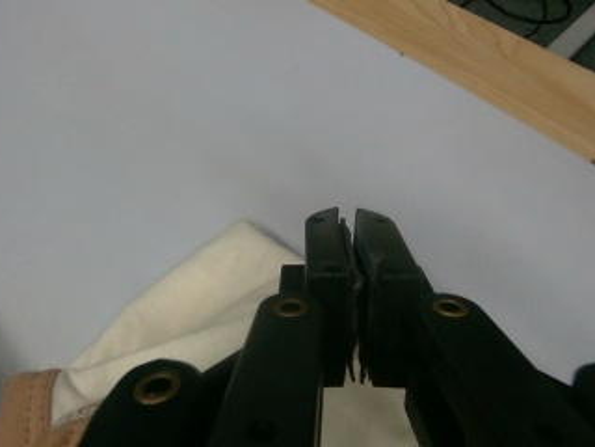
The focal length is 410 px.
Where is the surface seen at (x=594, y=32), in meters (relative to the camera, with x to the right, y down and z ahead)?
(0.882, -0.567, 1.171)

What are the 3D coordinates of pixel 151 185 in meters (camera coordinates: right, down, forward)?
(-0.076, -0.020, 0.213)

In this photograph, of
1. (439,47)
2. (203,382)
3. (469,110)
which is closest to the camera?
(203,382)

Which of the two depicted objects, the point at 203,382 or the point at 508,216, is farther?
the point at 508,216

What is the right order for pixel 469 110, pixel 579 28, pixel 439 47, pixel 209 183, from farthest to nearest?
pixel 579 28 → pixel 439 47 → pixel 469 110 → pixel 209 183

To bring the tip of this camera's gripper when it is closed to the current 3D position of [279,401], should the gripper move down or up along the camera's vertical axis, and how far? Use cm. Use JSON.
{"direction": "down", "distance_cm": 1.7}

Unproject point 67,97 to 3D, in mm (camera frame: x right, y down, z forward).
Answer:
(-139, -76, 246)

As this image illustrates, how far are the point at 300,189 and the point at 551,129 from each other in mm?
172

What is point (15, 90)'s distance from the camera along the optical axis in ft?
0.823

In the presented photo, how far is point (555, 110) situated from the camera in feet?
0.855

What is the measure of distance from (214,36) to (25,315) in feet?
0.654

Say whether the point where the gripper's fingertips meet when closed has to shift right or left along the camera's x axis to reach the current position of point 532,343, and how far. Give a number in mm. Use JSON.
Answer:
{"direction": "right", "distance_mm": 89}

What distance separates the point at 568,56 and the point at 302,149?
1262 mm

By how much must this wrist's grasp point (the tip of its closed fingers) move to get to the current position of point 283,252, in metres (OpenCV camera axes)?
(-0.018, 0.007, 0.080)

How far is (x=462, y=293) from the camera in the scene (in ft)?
0.592

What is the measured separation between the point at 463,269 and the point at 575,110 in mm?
161

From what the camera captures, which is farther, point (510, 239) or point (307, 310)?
point (510, 239)

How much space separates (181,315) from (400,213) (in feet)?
0.375

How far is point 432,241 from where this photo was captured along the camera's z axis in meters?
0.193

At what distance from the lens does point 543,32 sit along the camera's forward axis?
1227 millimetres

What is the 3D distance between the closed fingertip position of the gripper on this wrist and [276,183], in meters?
0.105

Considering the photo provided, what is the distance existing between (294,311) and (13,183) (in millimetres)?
210

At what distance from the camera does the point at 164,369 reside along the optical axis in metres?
0.062

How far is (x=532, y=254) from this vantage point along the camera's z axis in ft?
0.619

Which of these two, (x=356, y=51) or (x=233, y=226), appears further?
(x=356, y=51)

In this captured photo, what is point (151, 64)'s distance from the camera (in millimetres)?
258

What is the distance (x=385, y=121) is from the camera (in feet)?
0.752
